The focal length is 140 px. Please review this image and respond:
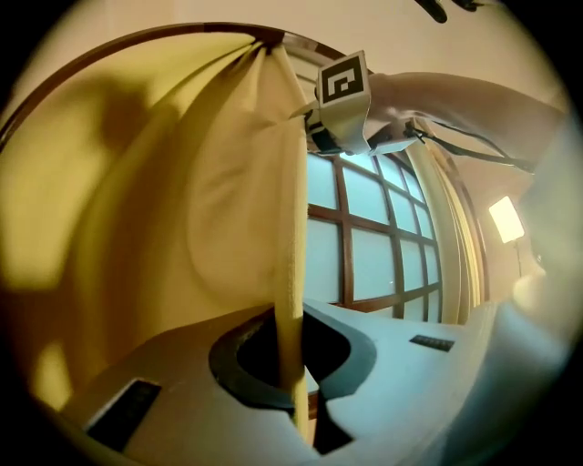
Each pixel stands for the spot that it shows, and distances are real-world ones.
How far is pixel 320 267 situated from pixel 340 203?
0.216 meters

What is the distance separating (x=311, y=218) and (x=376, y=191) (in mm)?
383

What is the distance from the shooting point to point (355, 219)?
42.6 centimetres

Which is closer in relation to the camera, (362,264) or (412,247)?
(362,264)

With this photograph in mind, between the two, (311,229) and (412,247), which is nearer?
(311,229)

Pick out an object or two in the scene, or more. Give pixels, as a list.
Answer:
- lit lamp [506, 218]

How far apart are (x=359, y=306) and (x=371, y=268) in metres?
0.127

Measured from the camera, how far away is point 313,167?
1.428ft

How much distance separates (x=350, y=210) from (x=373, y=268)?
20.7 cm

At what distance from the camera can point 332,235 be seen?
0.377 m

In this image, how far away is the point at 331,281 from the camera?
33.5 cm

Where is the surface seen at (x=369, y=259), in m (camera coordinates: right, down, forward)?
(0.253, 0.089, 0.402)

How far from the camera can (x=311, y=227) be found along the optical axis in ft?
1.184

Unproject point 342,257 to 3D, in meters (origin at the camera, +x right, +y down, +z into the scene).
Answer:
(0.144, 0.070, 0.367)

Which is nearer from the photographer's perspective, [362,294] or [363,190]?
[362,294]

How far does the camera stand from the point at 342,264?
0.360m

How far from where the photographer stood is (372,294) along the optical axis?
36.8 centimetres

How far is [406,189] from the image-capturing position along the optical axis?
0.670 meters
